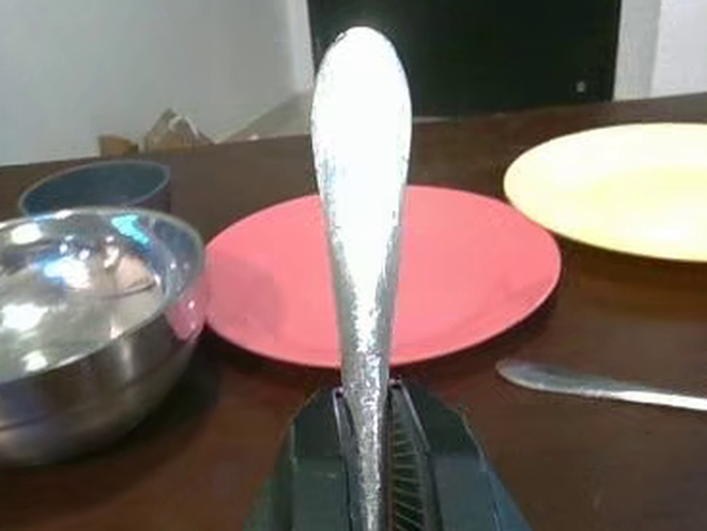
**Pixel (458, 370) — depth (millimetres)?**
approximately 343 millimetres

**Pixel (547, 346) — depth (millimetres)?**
approximately 356 millimetres

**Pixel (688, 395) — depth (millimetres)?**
approximately 319 millimetres

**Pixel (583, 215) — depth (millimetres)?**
approximately 457 millimetres

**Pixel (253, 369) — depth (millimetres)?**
approximately 355 millimetres

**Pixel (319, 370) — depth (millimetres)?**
approximately 349 millimetres

